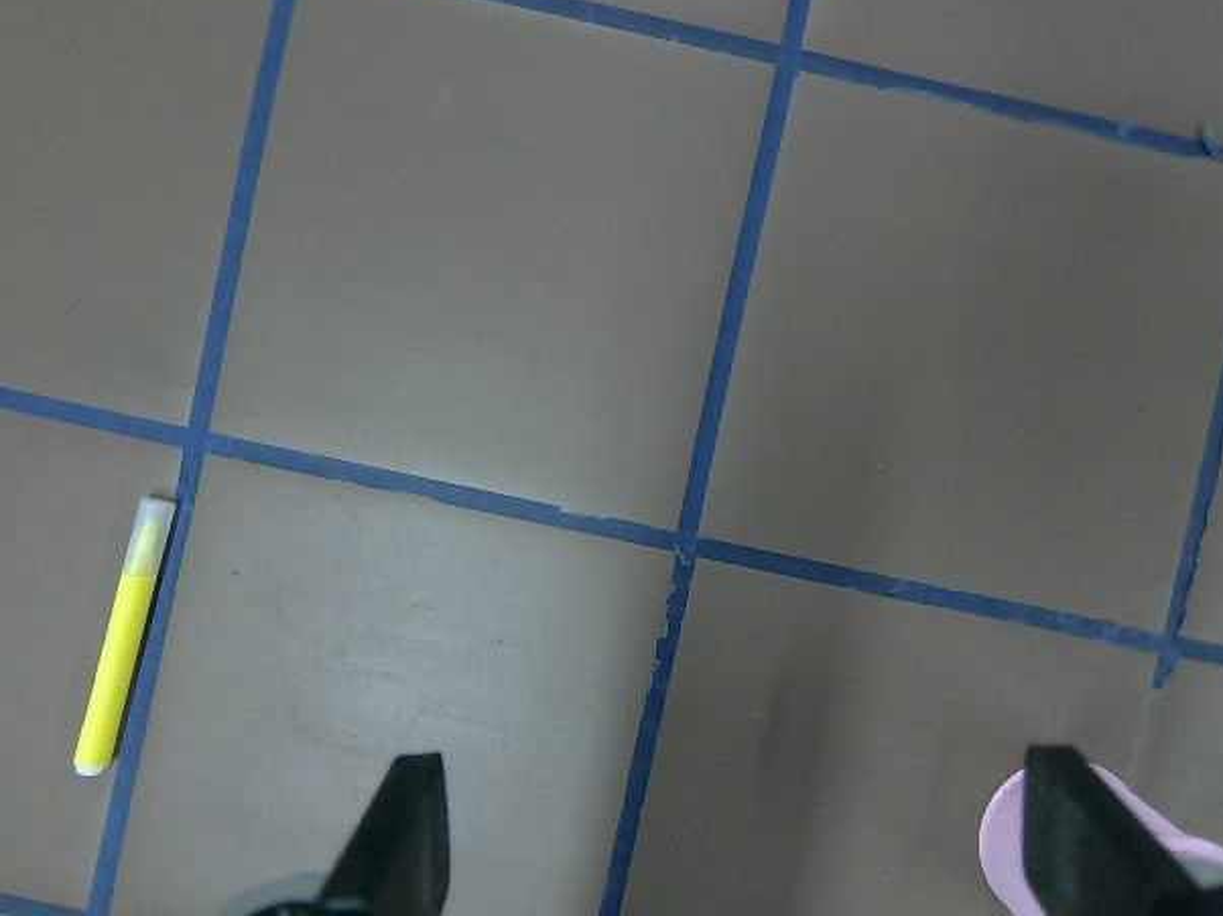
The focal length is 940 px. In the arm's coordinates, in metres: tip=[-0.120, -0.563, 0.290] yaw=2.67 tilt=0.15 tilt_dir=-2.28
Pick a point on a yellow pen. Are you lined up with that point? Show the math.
Yellow pen: pixel (124, 636)
Going straight down, the gripper lands at: (666, 570)
Error right in the image ≈ -0.256 m
Error up in the image ≈ -0.025 m
Image right, in the arm's axes = (cos(yaw), sin(yaw)) = (cos(2.67), sin(2.67)) = (-0.891, 0.454)
Image up, in the arm's axes = (-sin(yaw), cos(yaw)) = (-0.454, -0.891)
Move = error right * image right + error up * image up = -0.256 * (-0.891, 0.454) + (-0.025) * (-0.454, -0.891) = (0.239, -0.094) m
New position = tip + move = (-0.120, -0.563) + (0.239, -0.094) = (0.119, -0.657) m
Length of the move = sqrt(0.239^2 + (-0.094)^2) = 0.257 m
Lined up (within 0.02 m)? 0.257 >= 0.02, so no
